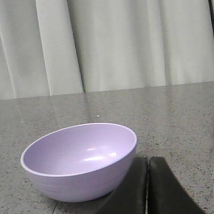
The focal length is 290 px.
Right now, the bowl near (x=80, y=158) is 28 centimeters from the gripper tips.
